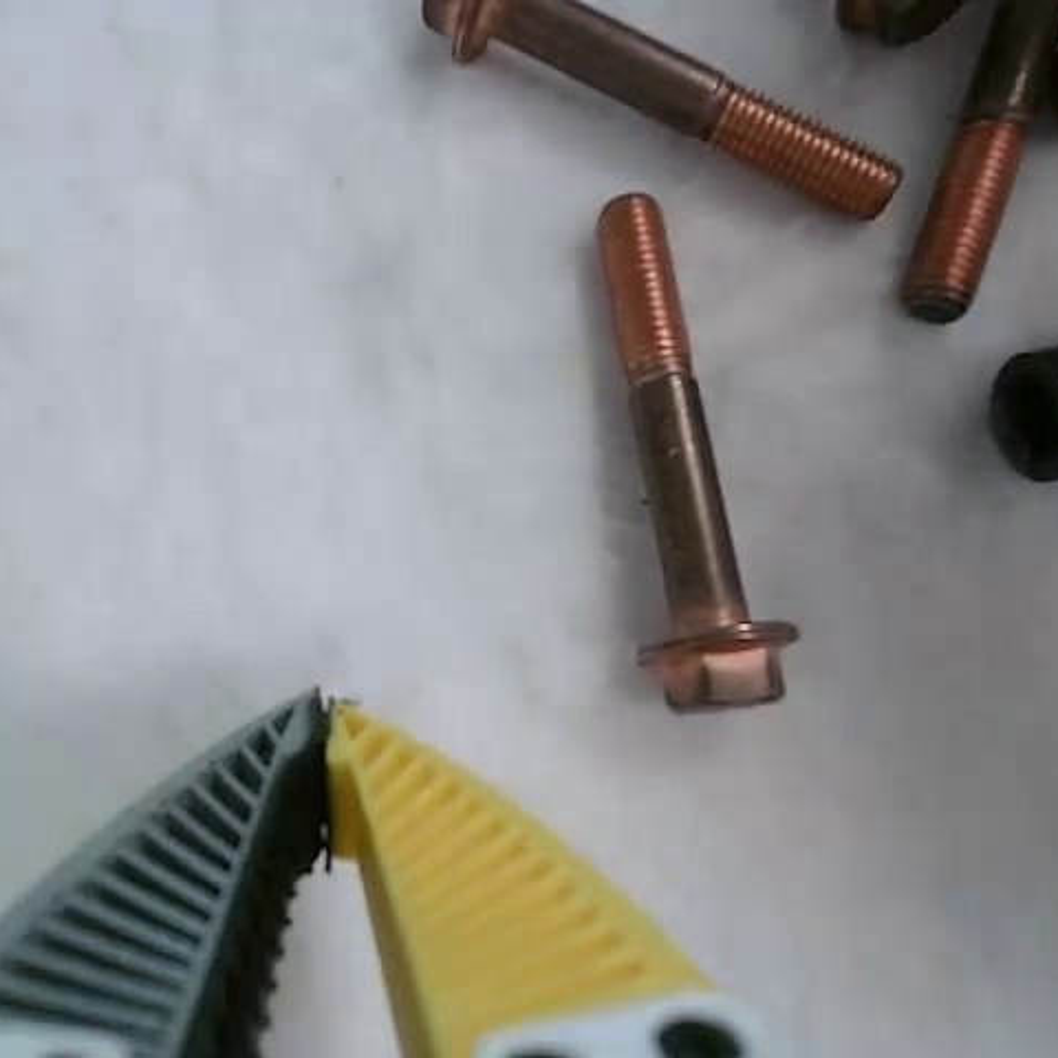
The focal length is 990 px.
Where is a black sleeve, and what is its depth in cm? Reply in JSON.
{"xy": [1048, 408], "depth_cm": 14.1}
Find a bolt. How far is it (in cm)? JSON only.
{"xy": [977, 155], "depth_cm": 15.0}
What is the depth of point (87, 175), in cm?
17.5
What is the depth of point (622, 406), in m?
0.157
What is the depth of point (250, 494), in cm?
16.1
